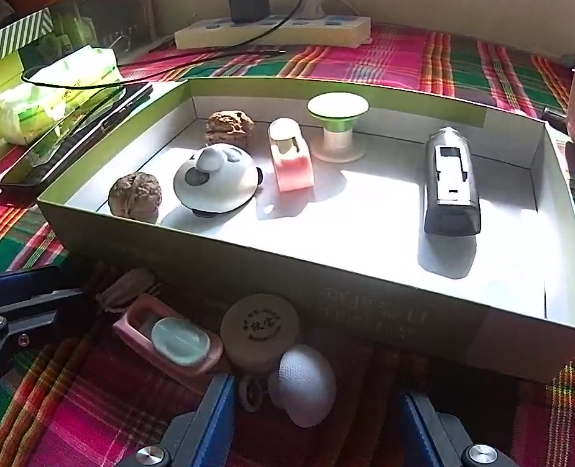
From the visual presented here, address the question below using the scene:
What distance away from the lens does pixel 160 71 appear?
411mm

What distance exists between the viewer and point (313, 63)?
353 millimetres

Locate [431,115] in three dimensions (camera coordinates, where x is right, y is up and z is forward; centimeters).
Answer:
(8.5, 7.3, 21.1)

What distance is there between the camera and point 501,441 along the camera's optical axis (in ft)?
0.33

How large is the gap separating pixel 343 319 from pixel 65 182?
0.16 metres

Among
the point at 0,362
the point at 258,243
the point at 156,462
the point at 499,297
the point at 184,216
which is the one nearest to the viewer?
the point at 156,462

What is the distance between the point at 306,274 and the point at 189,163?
4.13 inches

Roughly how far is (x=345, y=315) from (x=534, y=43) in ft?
1.72

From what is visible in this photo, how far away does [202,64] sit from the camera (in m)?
0.40

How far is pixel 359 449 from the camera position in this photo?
106 millimetres

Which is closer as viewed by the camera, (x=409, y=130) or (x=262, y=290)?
(x=262, y=290)

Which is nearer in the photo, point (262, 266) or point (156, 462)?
point (156, 462)

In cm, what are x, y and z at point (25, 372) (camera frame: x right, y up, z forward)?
(-12.3, -5.9, 13.8)

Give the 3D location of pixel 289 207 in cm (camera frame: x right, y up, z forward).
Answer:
(0.1, 1.3, 19.2)

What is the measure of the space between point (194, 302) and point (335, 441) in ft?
0.27

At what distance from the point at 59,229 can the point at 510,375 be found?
8.42 inches

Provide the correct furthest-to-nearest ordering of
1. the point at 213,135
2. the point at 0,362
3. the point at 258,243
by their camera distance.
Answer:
the point at 213,135 > the point at 258,243 > the point at 0,362

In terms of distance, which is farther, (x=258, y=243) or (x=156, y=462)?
(x=258, y=243)

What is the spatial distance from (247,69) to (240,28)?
0.386 feet

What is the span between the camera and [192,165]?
19.2 cm

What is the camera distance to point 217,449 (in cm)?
8.6

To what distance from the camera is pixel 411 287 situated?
0.10 m

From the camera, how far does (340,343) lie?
0.14 metres
